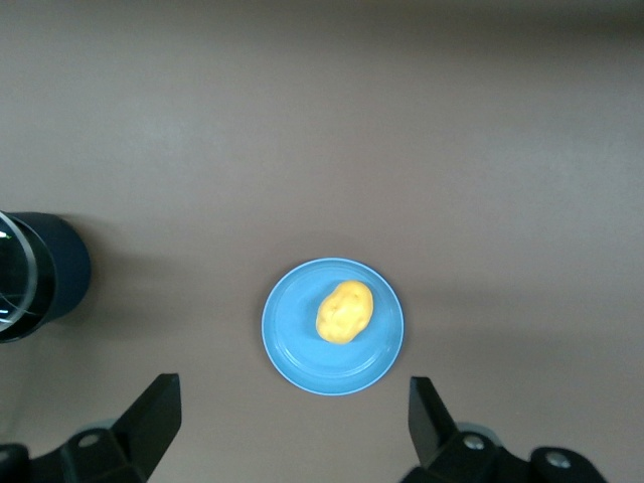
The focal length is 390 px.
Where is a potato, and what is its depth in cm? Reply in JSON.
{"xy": [345, 311], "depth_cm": 51.6}
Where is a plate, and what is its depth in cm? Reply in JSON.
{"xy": [323, 367], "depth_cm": 56.9}
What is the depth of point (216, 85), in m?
0.535
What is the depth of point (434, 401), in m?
0.127
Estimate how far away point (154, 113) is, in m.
0.540
